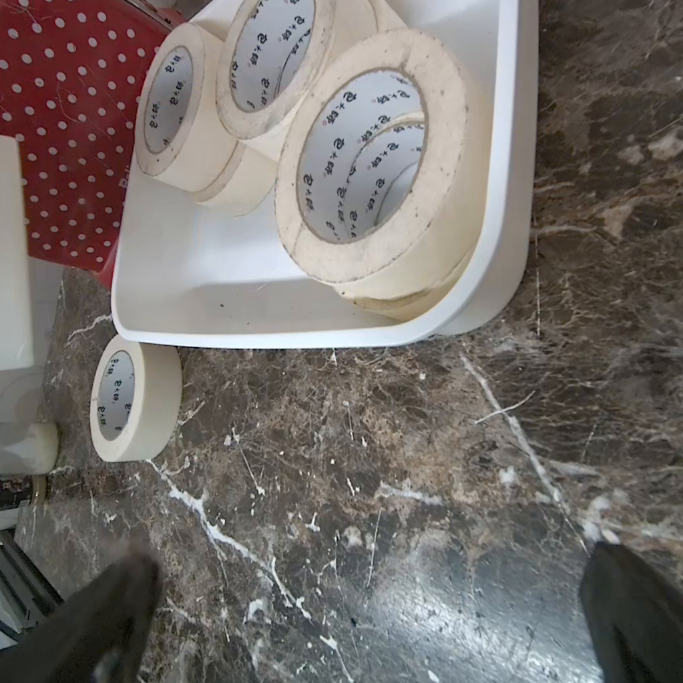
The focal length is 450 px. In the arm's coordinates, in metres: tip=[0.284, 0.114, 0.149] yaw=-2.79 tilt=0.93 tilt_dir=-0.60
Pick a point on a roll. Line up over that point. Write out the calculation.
Roll: at (258, 85)
Spot straight below the gripper: (568, 501)
Gap right in the image ≈ -0.168 m
Gap up in the image ≈ 0.247 m
Image right, in the arm's axes = (cos(yaw), sin(yaw)) = (cos(-2.79), sin(-2.79)) = (-0.939, -0.344)
Image up, in the arm's axes = (-sin(yaw), cos(yaw)) = (0.344, -0.939)
Move = gap right * image right + gap up * image up = -0.168 * (-0.939, -0.344) + 0.247 * (0.344, -0.939) = (0.243, -0.174) m
New position = tip + move = (0.284, 0.114) + (0.243, -0.174) = (0.527, -0.060) m
Length of the move = sqrt(0.243^2 + (-0.174)^2) = 0.299 m
Lined up before the move (within 0.02 m)? 0.299 >= 0.02, so no
